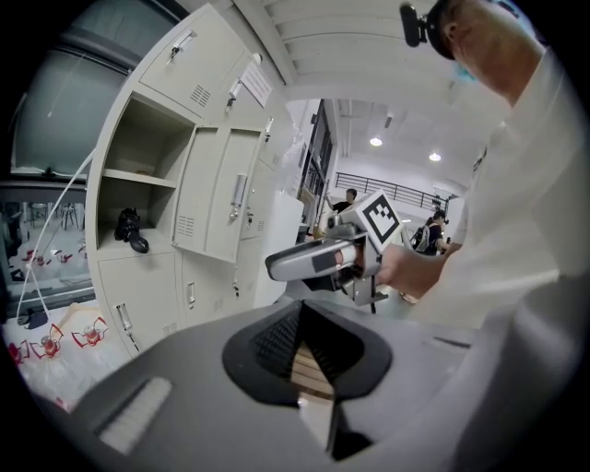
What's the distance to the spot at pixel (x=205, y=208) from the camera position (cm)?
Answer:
That's 38.2 centimeters.
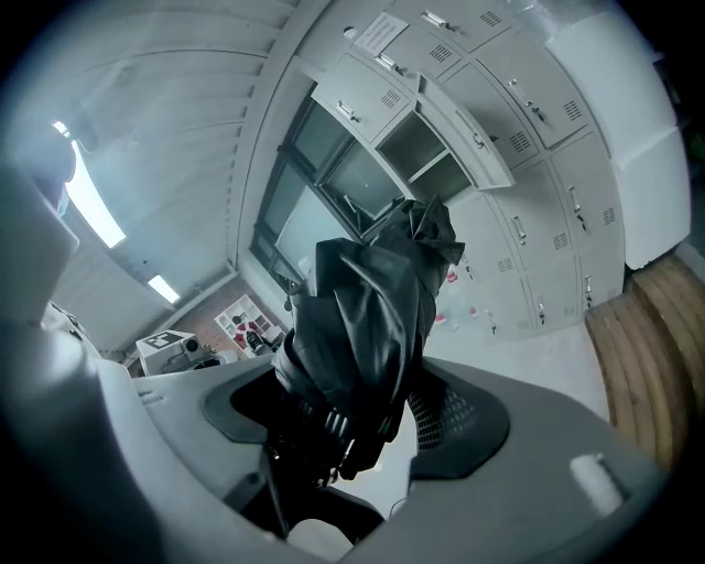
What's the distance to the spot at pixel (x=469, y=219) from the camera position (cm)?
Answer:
That's 62.3 centimeters.
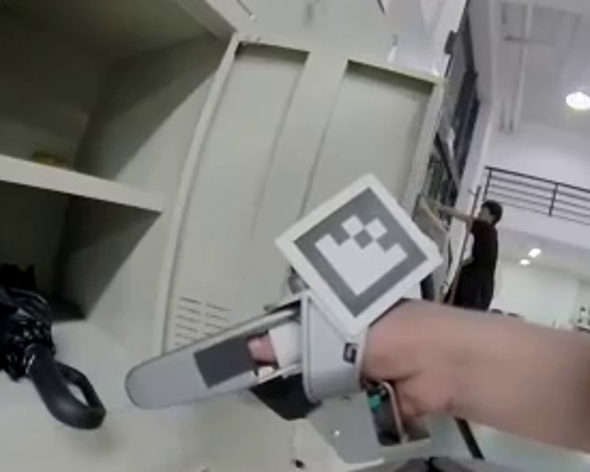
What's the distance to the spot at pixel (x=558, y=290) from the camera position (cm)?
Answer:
That's 442.4 centimeters.
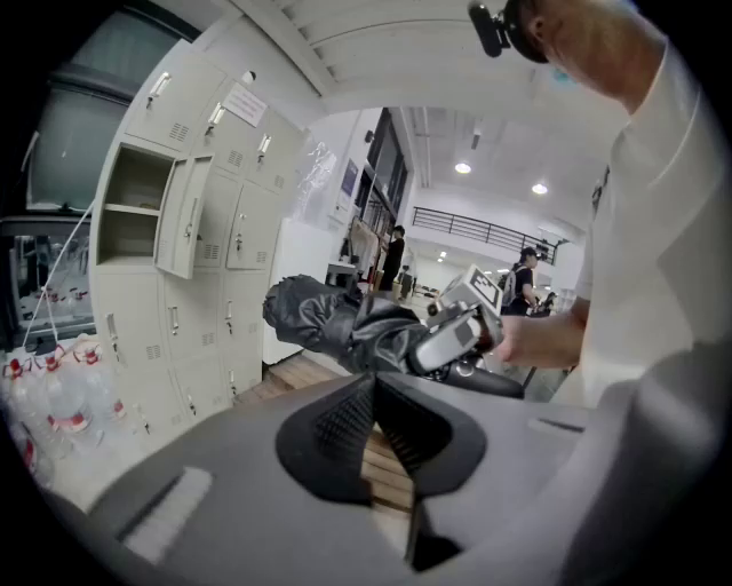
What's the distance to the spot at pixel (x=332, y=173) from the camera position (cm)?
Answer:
That's 139.5 centimeters.
